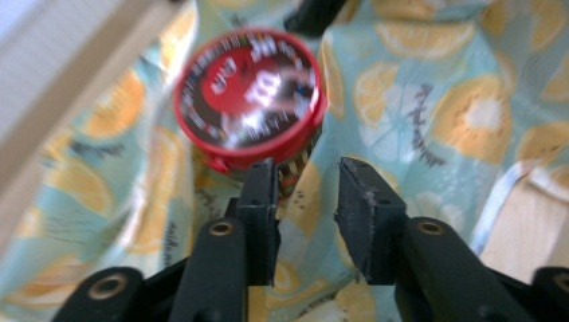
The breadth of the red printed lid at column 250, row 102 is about 6.1 cm.
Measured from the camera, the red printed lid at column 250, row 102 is 11.9 cm away.
